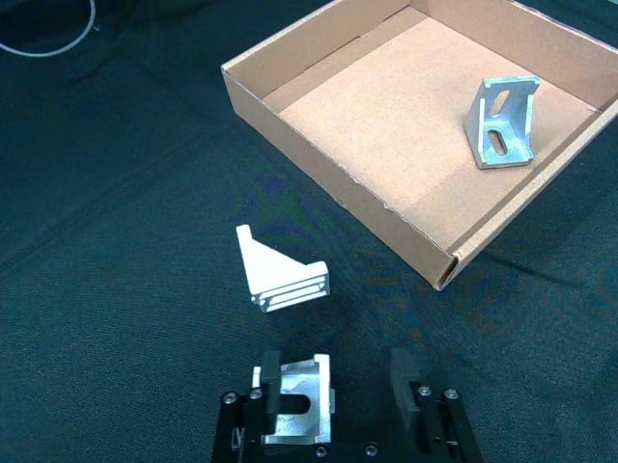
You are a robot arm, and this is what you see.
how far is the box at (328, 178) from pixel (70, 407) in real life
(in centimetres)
Around 18.9 centimeters
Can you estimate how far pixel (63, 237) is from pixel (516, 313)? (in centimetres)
Around 28.0 centimeters
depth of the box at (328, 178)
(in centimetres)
Around 23.7 centimeters
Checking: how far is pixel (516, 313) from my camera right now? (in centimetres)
Around 21.0 centimeters
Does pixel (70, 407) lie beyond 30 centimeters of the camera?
No
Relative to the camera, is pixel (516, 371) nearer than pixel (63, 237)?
Yes
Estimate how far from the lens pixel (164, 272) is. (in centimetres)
Around 23.0 centimeters
